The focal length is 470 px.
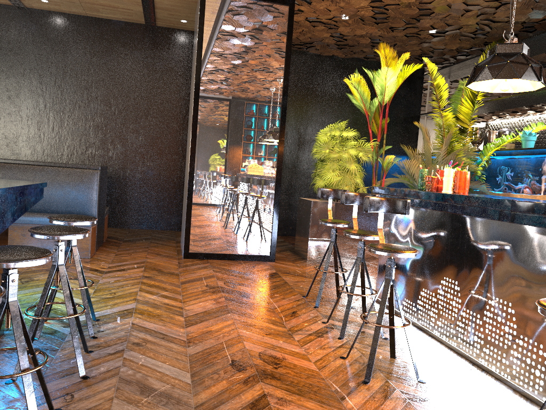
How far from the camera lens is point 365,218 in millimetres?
7055

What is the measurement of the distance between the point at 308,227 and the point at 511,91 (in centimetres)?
348

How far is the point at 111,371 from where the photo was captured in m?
2.74

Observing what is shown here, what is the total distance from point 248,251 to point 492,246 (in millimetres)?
3784

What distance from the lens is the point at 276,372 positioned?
290 cm

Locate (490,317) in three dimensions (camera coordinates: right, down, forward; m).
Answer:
(1.46, 0.75, 3.16)

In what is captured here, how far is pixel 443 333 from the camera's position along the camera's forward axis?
3674 millimetres

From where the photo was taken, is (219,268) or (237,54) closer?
(219,268)

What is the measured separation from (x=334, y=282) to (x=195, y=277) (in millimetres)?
1616

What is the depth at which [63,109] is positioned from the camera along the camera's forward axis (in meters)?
8.36

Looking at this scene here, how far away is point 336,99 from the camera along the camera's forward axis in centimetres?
944

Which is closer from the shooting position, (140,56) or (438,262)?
(438,262)

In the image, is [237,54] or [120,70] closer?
[237,54]

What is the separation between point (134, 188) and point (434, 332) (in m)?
6.41

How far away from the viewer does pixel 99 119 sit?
27.9 feet

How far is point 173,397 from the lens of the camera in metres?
2.49

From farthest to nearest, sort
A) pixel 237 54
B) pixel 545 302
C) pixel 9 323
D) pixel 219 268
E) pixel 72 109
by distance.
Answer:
pixel 72 109 > pixel 237 54 > pixel 219 268 > pixel 9 323 > pixel 545 302

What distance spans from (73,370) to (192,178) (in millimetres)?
3750

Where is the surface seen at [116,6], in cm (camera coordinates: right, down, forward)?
(-254, -323, 769)

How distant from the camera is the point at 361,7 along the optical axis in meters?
6.65

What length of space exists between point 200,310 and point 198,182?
2.55m

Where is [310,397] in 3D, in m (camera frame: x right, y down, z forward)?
(0.20, 1.06, 2.60)

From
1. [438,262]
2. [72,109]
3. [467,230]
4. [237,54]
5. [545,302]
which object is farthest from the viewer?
[72,109]
